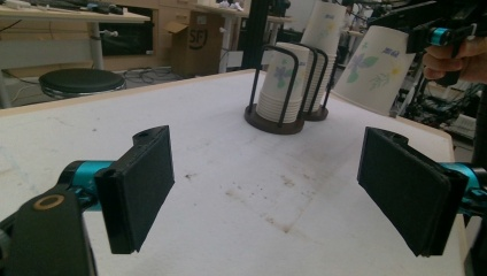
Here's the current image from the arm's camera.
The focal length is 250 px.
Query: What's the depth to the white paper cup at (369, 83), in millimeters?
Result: 260
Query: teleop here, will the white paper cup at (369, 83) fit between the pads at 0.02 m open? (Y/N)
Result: N
